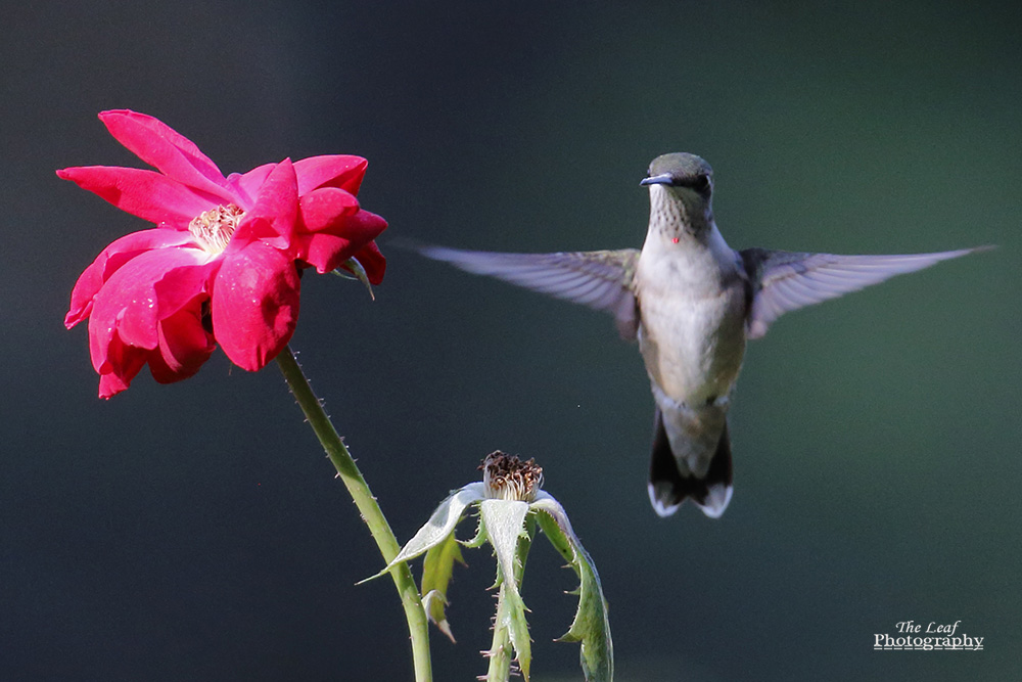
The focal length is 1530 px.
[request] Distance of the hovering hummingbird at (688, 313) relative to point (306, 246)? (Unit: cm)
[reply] 11.3cm
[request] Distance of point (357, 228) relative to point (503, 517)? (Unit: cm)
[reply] 4.1cm
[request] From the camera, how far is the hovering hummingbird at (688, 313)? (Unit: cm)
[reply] 27.8cm
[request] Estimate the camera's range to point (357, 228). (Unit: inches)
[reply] 7.1in
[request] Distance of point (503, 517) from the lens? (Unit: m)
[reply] 0.193m
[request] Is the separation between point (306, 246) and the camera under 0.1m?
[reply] No
